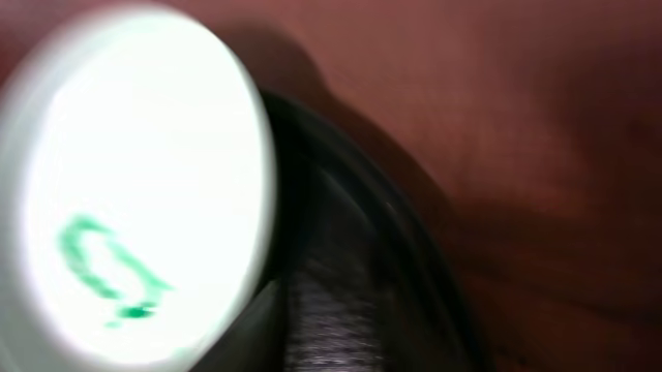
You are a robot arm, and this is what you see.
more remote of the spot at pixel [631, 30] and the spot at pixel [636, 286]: The spot at pixel [631, 30]
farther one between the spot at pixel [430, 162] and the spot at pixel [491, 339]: The spot at pixel [430, 162]
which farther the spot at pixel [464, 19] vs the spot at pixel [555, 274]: The spot at pixel [464, 19]
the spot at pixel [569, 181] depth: 11.7 centimeters
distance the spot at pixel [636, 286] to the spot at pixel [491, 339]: 4.6 centimeters
